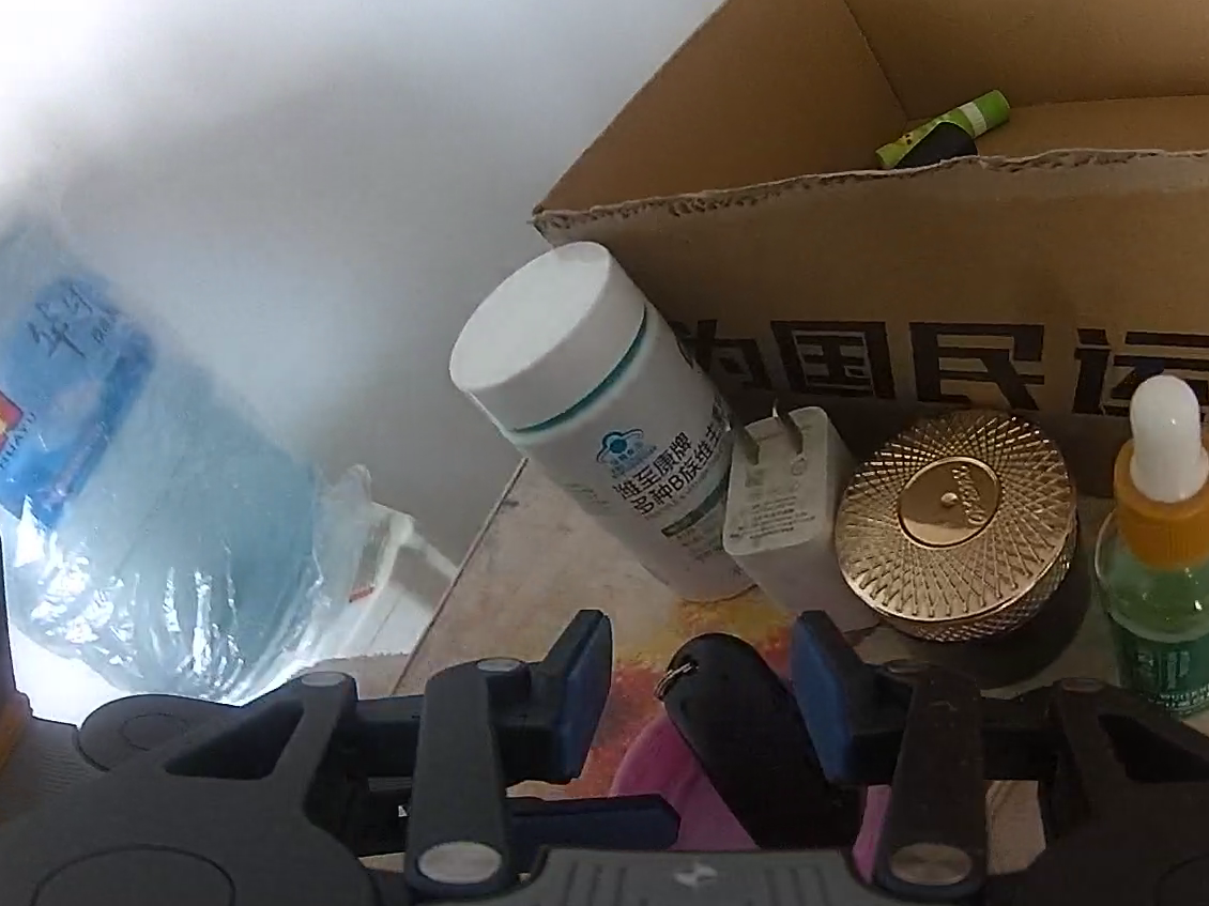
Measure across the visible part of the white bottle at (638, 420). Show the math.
Actual span ≈ 4.8 cm
Edges: (566, 492), (696, 364)
Apparent span = sqrt((696 - 566)^2 + (492 - 364)^2) = 182 px
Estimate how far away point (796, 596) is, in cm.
20.5
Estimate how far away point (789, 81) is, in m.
0.298
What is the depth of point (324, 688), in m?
0.086
